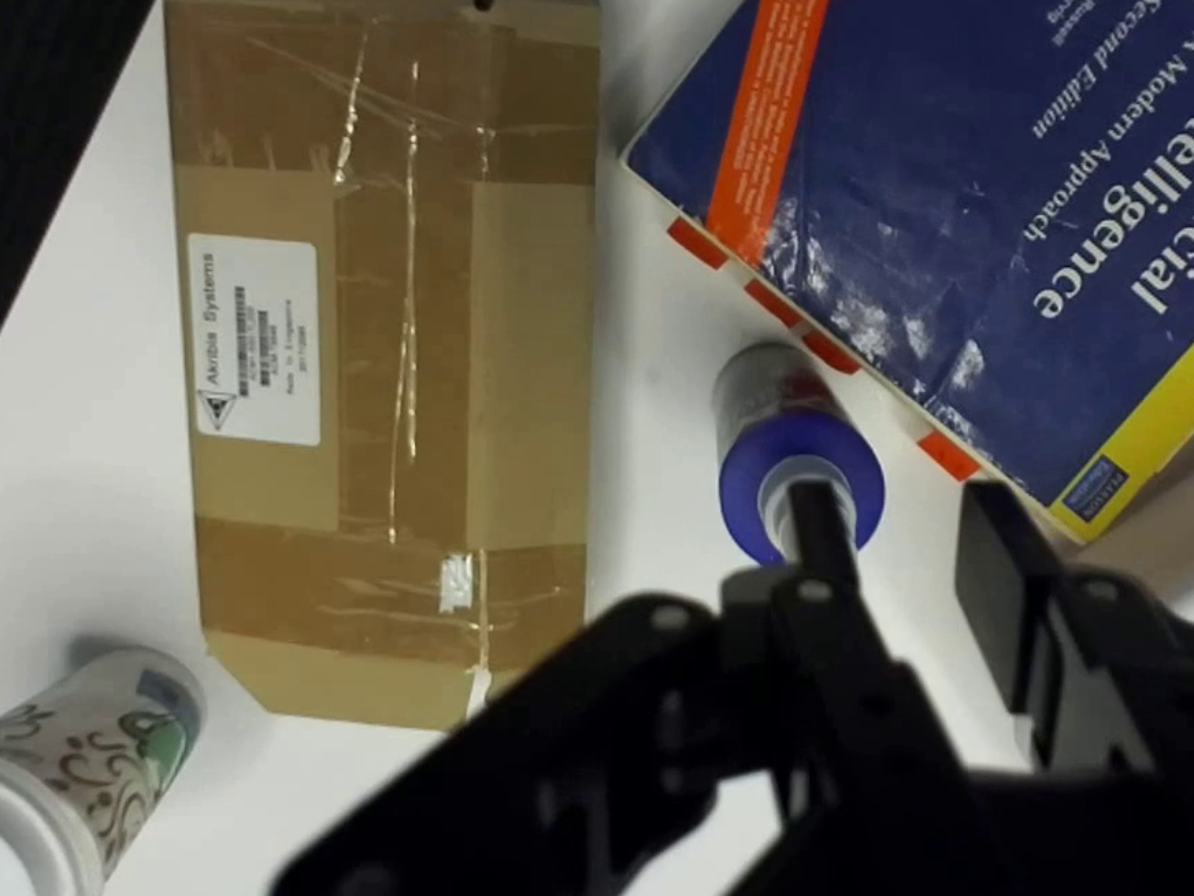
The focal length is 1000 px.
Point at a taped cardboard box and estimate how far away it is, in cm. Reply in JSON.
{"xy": [390, 350], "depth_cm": 36.2}
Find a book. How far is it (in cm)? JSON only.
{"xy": [994, 173], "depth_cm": 37.9}
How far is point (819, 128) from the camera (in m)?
0.371
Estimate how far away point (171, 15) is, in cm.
34.7
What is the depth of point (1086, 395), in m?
0.403
